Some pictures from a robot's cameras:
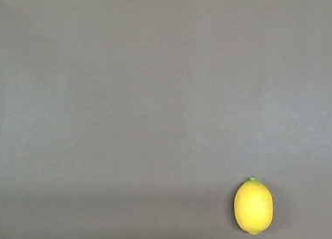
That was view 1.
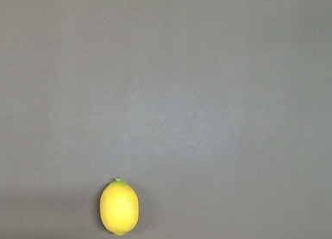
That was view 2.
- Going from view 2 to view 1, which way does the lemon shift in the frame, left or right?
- Right.
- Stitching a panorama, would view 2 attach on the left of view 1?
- No.
